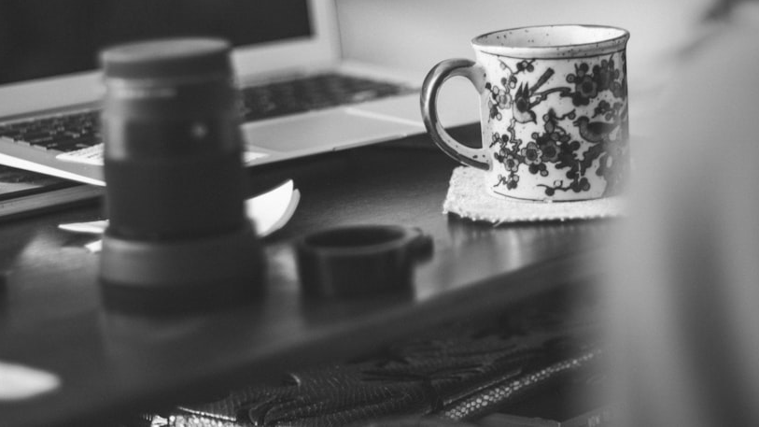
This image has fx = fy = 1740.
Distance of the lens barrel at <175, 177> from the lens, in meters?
Close to 0.835 m.
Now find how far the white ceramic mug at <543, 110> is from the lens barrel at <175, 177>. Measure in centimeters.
Straight line: 23.3 cm.
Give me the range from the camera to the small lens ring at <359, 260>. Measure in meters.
Approximately 0.836 m.
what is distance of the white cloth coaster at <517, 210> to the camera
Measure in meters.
Maybe 0.962 m.
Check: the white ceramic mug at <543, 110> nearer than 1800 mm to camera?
yes
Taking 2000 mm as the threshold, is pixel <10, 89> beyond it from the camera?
no
